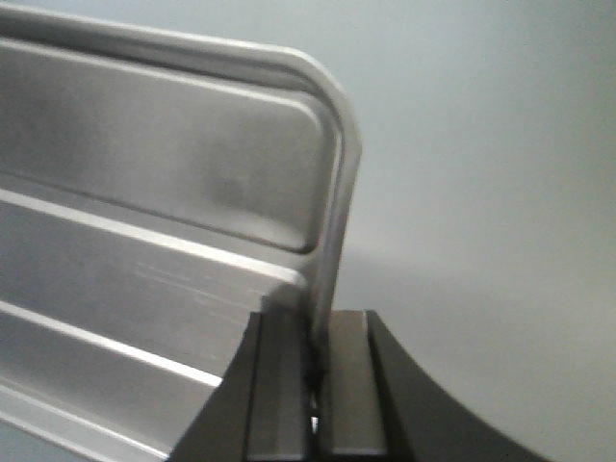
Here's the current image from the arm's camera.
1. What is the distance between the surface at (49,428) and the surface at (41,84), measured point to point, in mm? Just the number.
111
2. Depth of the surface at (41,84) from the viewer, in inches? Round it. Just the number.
5
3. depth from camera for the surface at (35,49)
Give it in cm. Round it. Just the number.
12
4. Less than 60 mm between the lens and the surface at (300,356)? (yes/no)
no
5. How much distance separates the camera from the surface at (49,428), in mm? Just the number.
158
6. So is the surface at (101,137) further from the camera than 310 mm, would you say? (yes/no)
no
